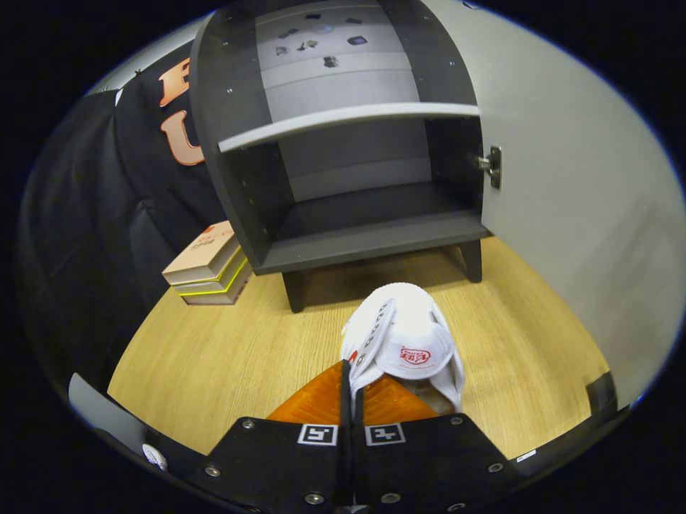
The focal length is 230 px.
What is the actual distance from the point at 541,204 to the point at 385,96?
1.448ft

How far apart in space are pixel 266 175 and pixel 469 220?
0.339m

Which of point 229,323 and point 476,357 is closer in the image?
point 476,357

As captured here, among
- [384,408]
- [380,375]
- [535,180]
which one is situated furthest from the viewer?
[535,180]

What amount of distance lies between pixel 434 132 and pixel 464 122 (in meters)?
0.134

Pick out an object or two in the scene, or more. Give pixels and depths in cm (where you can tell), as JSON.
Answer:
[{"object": "white shoe", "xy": [404, 339]}, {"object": "open shoe cabinet", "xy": [346, 178], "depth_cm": 50.1}, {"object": "table", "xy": [232, 357], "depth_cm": 30.9}]

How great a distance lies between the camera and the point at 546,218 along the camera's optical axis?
6.26 inches

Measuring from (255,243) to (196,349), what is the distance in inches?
10.24

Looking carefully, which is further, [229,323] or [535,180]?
[229,323]

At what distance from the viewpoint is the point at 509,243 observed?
0.232 meters

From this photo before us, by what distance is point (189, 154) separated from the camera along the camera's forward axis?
62.8 cm

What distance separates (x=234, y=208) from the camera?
261 millimetres

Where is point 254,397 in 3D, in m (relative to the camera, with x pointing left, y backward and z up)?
(0.121, -0.243, -0.212)

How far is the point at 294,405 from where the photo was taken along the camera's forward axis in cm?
8.7

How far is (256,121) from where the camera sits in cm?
33.5

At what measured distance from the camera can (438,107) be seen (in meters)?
0.196

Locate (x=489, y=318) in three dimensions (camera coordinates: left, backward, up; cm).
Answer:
(-20.9, -27.6, -9.8)

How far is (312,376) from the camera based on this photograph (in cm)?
26.4
